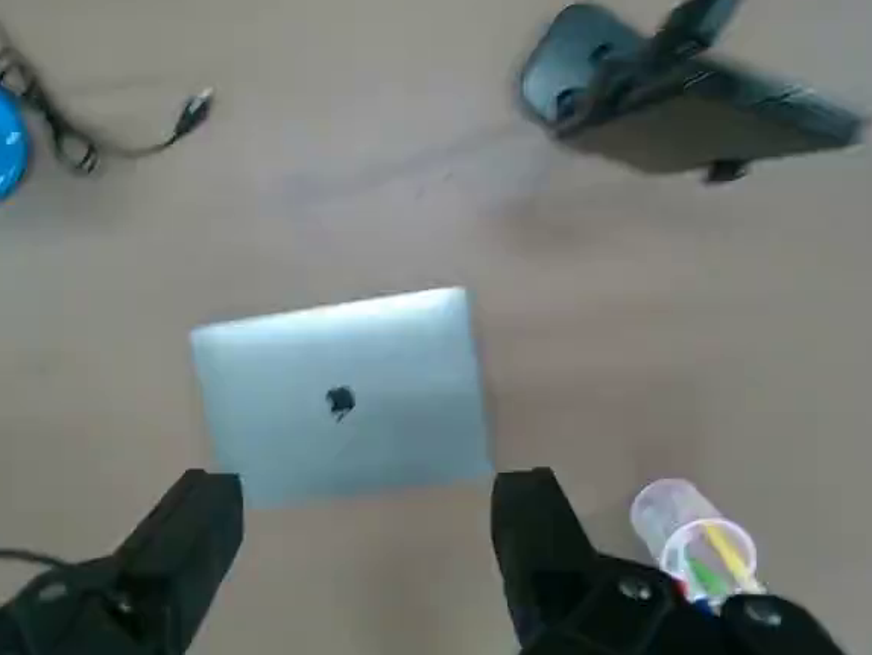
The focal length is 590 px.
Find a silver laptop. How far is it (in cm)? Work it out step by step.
Position in the image: (348, 397)
Endpoints: (208, 422), (478, 380)
Span in the image = sqrt((478 - 208)^2 + (422 - 380)^2) = 273 px
Actual span: about 30.2 cm
Distance = focal length * actual span / span in the image = 590 * 30.2 / 273 = 65.3 cm
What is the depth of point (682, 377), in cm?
63.4
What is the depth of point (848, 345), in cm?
62.3
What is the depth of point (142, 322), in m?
0.647
